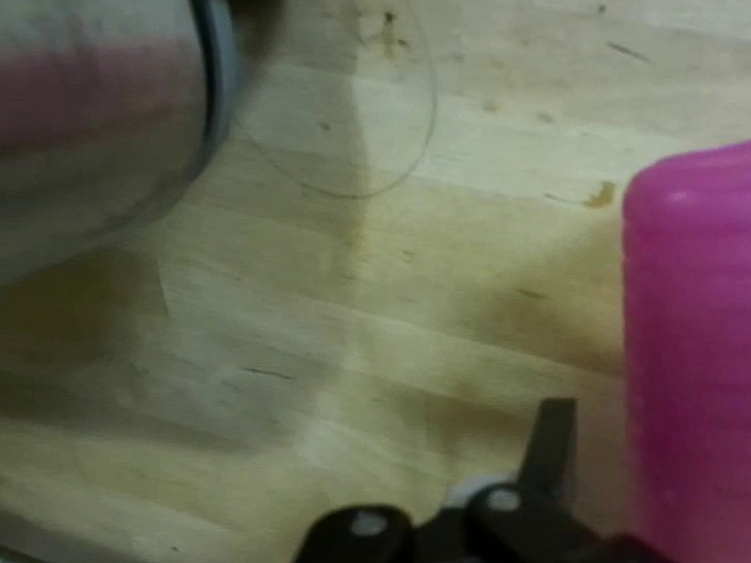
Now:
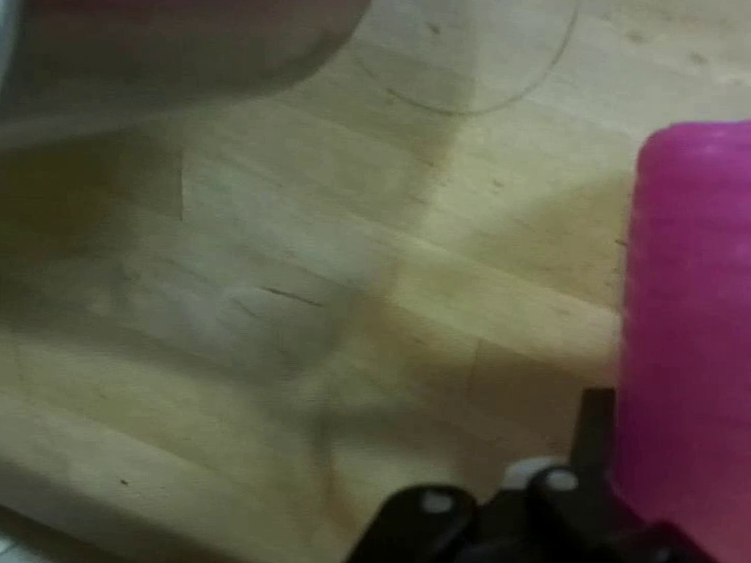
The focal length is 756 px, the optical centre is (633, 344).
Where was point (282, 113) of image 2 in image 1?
[224, 218]
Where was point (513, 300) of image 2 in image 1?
[445, 353]
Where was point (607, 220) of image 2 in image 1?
[505, 272]
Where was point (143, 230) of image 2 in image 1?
[142, 331]
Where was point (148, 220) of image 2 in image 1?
[144, 322]
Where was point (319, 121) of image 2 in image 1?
[254, 219]
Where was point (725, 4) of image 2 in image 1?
[557, 67]
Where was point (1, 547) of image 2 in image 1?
out of view
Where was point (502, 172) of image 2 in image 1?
[409, 242]
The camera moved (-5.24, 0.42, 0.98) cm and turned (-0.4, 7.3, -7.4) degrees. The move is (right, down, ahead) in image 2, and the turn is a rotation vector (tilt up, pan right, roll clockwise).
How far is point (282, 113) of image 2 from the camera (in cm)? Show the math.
Same point in image 1: (224, 218)
Lens distortion: small
Corrected for the turn = (224, 218) rotated by (0.4, -7.3, 7.4) degrees = (111, 140)
Disparity in x = 111 - 282 = -171 px
Pixels from centre = 111 - 633 = -522 px
Depth = (focal length * move right - pixels from centre * move ahead) / disparity = (756 * (-5.24) - (-522) * 0.98) / (-171) = (-3961.44 - (-511.56)) / (-171) = -3449.88 / (-171) = 20.2 cm
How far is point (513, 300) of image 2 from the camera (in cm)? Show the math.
Same point in image 1: (445, 353)
Lens distortion: small
Corrected for the turn = (445, 353) rotated by (0.4, -7.3, 7.4) degrees = (340, 316)
Disparity in x = 340 - 513 = -173 px
Pixels from centre = 340 - 633 = -293 px
Depth = (focal length * move right - pixels from centre * move ahead) / disparity = (756 * (-5.24) - (-293) * 0.98) / (-173) = (-3961.44 - (-287.14)) / (-173) = -3674.3 / (-173) = 21.2 cm
